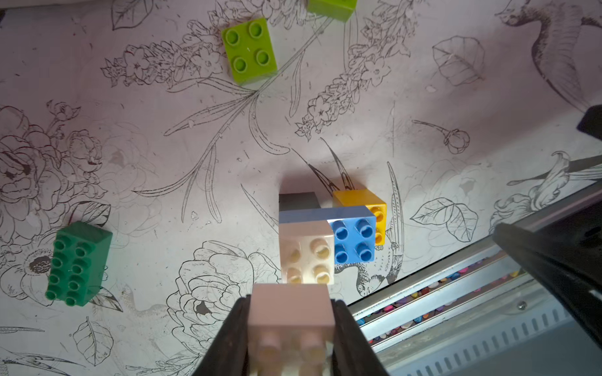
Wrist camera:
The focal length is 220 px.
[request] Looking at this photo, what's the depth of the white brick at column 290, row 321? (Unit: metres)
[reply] 0.079 metres
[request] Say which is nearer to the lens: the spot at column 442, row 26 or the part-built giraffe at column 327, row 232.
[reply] The part-built giraffe at column 327, row 232
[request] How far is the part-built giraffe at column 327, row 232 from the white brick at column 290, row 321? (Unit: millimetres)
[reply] 56 millimetres
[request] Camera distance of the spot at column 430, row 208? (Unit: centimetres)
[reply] 21.0 centimetres
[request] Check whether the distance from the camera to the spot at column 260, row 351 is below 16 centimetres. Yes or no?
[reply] Yes
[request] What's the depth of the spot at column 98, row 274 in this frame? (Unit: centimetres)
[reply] 19.4 centimetres
